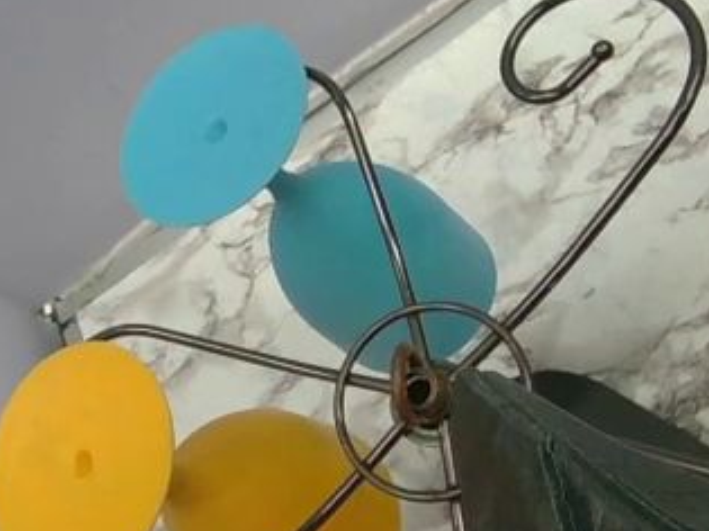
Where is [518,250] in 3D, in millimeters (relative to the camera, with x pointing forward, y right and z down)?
(605, 107, -9)

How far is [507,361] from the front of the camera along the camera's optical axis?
579 mm

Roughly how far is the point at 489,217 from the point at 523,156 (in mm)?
49

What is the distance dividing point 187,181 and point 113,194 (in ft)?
1.497

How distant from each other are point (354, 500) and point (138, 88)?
410 mm

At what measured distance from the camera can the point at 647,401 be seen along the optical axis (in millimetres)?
539

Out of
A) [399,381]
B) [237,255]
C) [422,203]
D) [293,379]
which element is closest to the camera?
[399,381]

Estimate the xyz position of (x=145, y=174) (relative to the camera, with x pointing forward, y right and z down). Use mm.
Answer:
(299, -72, -31)

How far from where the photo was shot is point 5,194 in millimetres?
667

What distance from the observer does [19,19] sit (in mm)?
560

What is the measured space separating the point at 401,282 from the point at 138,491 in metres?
0.099

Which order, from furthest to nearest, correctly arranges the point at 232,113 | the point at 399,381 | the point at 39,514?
the point at 232,113, the point at 39,514, the point at 399,381

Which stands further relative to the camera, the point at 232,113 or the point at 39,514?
the point at 232,113

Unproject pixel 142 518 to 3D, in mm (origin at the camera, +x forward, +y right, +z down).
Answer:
(243, -60, 72)

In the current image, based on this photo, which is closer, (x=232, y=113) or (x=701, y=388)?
(x=232, y=113)

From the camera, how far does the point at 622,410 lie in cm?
52.5

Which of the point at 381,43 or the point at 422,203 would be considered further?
the point at 381,43

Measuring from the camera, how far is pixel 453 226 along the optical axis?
38.1 cm

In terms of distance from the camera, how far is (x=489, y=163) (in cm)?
63.9

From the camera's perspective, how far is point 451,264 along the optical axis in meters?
0.370

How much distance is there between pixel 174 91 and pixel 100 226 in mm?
462

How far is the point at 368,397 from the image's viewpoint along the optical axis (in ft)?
1.994

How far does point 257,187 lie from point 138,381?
0.070 m
